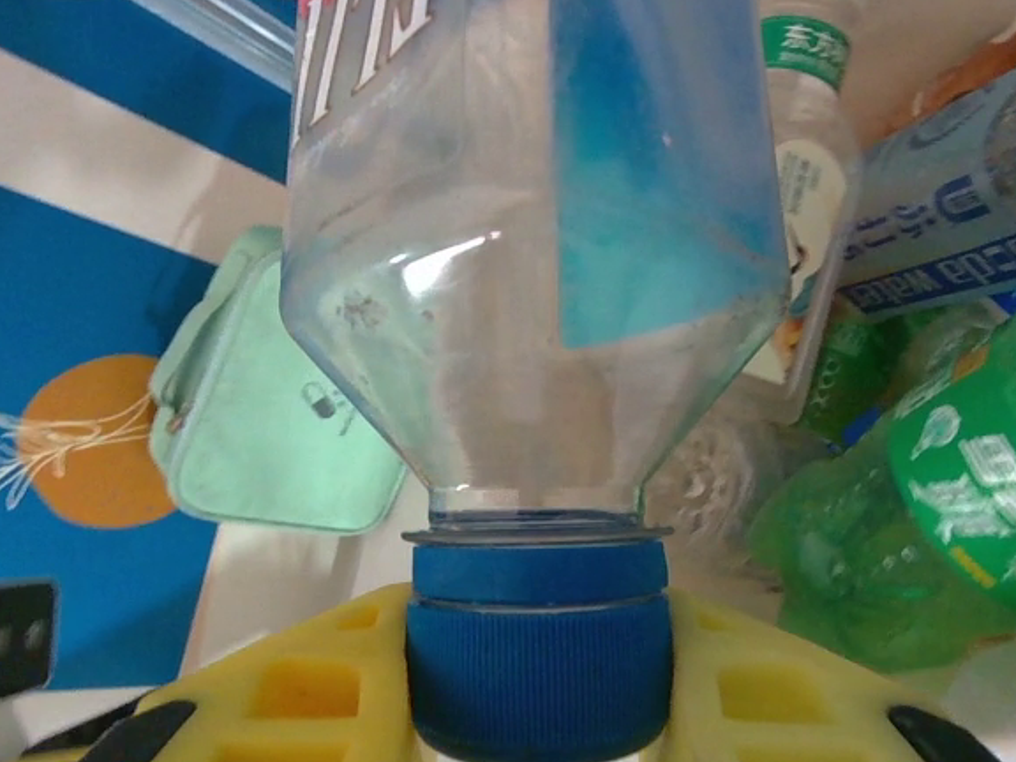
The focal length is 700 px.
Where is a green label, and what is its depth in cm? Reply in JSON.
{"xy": [806, 44], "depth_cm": 22.9}
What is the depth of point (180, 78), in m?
0.66
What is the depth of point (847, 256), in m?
0.25
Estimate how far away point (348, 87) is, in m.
0.08
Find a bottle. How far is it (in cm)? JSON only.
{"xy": [948, 537], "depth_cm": 14.5}
